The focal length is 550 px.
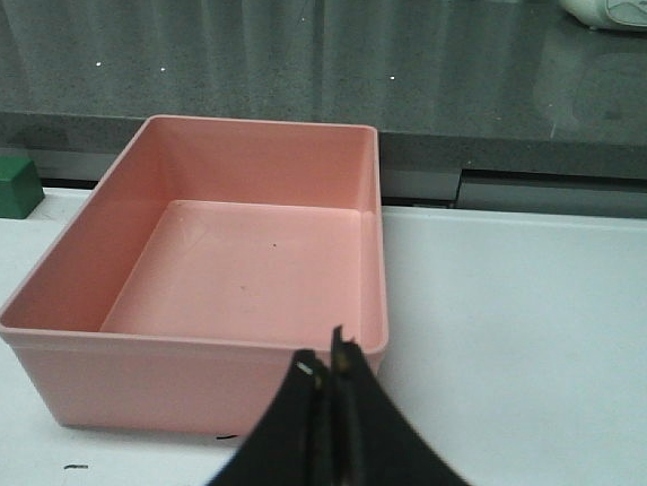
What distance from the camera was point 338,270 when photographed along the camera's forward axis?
1.782ft

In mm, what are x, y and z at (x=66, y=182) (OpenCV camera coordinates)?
(-303, -71, 656)

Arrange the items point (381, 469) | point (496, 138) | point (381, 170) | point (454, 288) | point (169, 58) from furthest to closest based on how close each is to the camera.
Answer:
1. point (169, 58)
2. point (381, 170)
3. point (496, 138)
4. point (454, 288)
5. point (381, 469)

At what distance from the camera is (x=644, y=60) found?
81.6 centimetres

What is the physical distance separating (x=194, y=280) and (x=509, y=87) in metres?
0.466

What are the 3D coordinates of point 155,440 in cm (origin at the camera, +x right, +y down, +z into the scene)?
(-11.7, 13.7, 39.1)

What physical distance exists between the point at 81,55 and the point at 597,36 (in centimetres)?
78.5

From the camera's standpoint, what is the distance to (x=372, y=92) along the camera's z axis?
68.5 centimetres

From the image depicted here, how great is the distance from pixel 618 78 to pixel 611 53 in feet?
0.363

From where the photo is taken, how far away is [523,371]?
0.452 m

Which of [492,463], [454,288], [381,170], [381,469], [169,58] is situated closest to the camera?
[381,469]

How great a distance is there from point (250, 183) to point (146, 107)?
14.4 cm

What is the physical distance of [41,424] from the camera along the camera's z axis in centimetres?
39.7

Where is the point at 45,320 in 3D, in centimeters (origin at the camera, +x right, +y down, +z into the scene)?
(-19.3, 5.4, 38.8)

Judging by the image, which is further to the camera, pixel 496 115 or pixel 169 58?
pixel 169 58

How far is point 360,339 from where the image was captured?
472mm

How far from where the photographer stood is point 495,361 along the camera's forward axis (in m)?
0.459

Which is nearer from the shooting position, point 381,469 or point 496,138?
point 381,469

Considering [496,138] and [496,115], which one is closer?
[496,138]

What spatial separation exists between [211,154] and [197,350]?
31.1 centimetres

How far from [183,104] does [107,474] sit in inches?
15.94

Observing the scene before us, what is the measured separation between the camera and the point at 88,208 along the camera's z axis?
44.3 cm

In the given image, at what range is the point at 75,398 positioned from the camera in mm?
372
